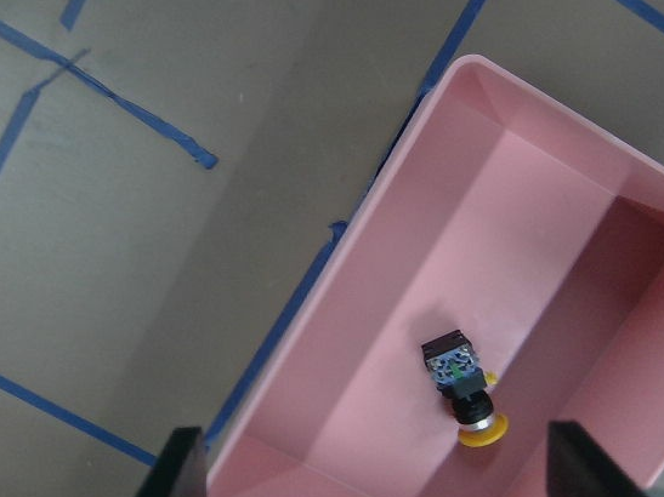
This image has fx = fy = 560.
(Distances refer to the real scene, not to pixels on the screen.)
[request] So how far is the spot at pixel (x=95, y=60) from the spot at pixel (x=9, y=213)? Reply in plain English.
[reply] About 5.1 inches apart.
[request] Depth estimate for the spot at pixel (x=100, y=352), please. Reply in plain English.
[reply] The camera is 16.9 inches from the spot at pixel (x=100, y=352).
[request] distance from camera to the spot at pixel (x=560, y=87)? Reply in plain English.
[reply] It's about 15.5 inches away.
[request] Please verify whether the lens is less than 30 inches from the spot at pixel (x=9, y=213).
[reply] yes
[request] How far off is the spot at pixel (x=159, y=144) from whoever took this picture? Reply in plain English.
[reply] Its depth is about 15.7 inches.
